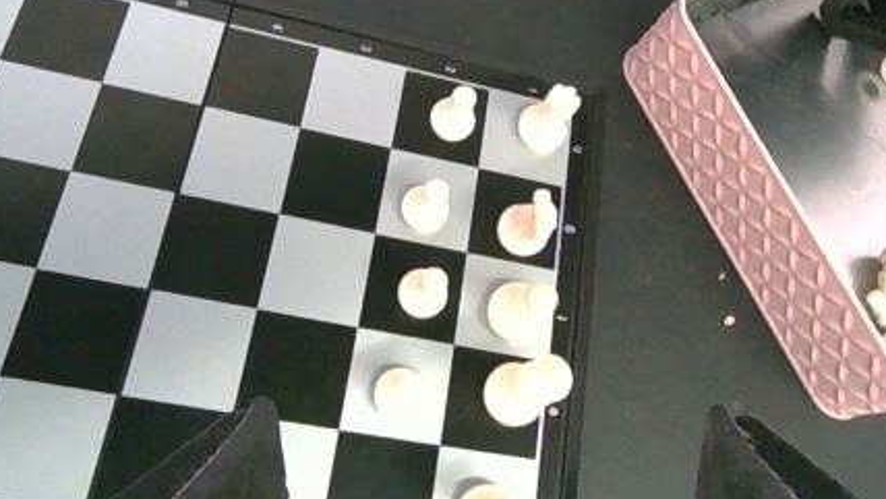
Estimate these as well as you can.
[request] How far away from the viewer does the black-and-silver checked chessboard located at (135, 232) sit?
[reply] approx. 0.249 meters
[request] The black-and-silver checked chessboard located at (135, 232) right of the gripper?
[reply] nope
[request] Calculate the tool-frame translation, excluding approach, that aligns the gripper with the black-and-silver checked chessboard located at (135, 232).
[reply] left 0.111 meters, down 0.052 meters
